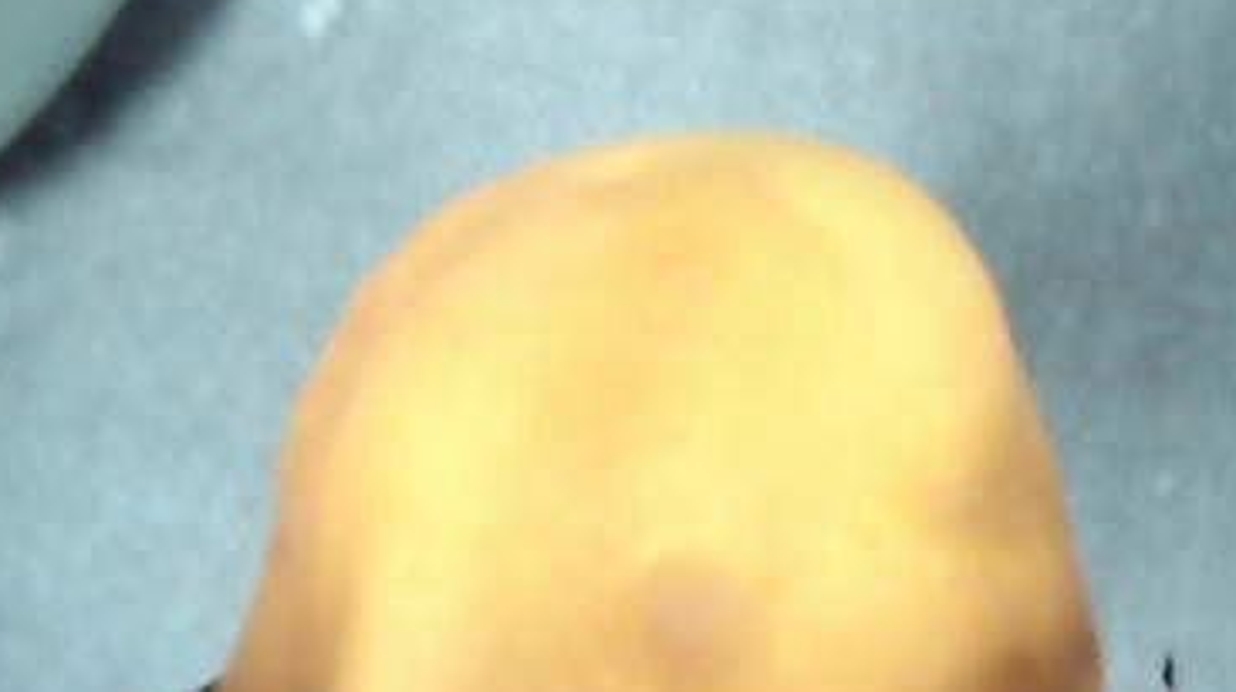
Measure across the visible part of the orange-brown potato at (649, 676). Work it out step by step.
True span ≈ 5.5 cm
Edge pixels: (227, 670), (1098, 683)
Span in the image = sqrt((1098 - 227)^2 + (683 - 670)^2) = 871 px
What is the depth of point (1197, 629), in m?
0.274
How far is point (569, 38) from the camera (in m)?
0.303
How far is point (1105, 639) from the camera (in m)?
0.276
